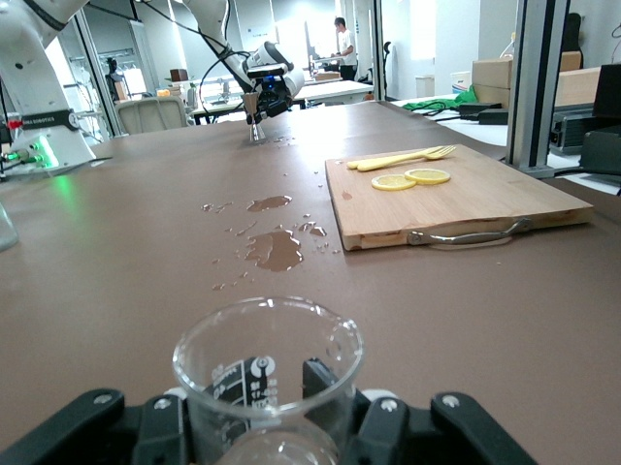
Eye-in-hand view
Q1. At what distance from the camera does the spot at (284, 140) appear? Tell me briefly.
A1. Approximately 99.1 cm.

Q2. Compare the depth of the spot at (355, 244) and the spot at (148, 202). Which is farther? Answer in a sentence.
A2. The spot at (148, 202) lies farther out.

Q3. In terms of depth, which comes first from the camera: the spot at (289, 179) or the spot at (386, 349)? Answer in a sentence.
A3. The spot at (386, 349) is in front.

